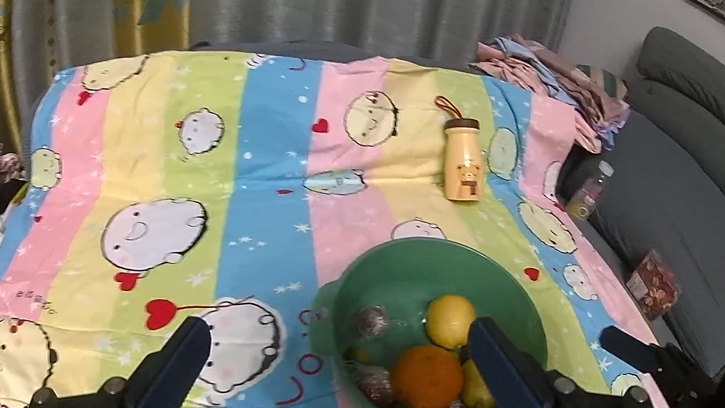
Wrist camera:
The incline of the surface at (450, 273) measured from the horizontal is 74°.
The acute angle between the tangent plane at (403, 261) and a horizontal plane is 75°.
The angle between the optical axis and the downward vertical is 54°.
